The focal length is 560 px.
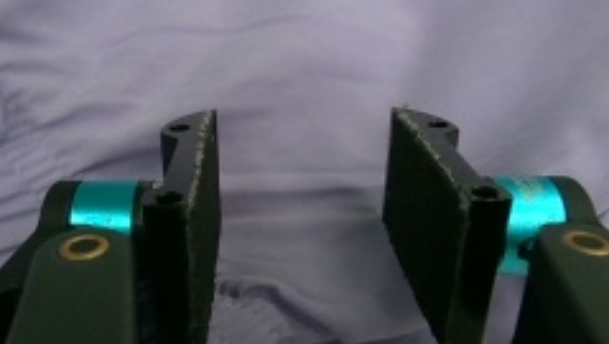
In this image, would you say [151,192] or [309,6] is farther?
[309,6]

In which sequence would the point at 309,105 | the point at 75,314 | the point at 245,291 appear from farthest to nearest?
the point at 309,105
the point at 245,291
the point at 75,314

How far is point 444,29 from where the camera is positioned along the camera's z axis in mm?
133

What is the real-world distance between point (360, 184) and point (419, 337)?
3.3 centimetres

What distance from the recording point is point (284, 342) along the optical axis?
10.0 cm

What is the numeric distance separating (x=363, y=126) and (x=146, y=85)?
5.1 cm

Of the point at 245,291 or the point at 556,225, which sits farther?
the point at 245,291

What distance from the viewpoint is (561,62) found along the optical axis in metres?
0.125

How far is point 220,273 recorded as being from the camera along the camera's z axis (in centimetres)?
10.6

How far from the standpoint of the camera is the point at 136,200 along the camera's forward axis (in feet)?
0.265

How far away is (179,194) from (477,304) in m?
0.046

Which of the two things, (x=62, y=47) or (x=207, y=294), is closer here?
(x=207, y=294)

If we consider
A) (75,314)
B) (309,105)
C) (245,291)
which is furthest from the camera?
(309,105)

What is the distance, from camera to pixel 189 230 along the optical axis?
7.7cm

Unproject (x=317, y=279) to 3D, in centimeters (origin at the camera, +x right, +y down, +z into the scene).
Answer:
(0.2, 2.1, 10.6)

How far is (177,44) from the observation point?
13.4cm

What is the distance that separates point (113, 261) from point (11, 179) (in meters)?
0.058

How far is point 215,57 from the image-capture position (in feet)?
0.431

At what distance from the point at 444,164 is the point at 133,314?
0.050 metres

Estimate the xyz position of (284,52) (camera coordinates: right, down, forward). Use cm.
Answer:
(-0.5, -2.8, 13.0)

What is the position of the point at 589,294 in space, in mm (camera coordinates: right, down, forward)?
(32, 14, 64)

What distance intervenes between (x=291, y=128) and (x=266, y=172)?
0.012 m

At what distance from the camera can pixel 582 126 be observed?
0.117 m
